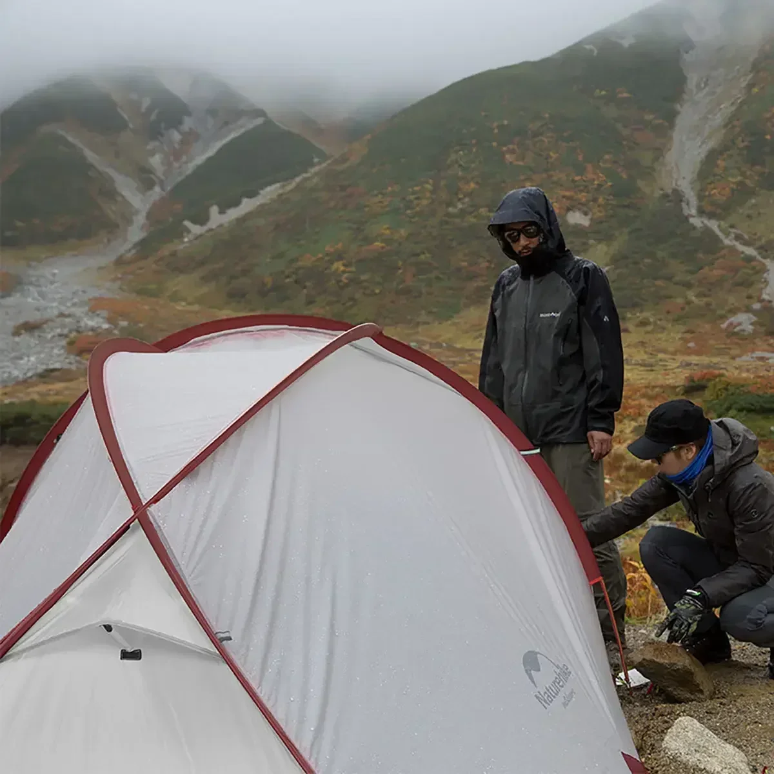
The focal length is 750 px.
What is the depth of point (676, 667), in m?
3.486
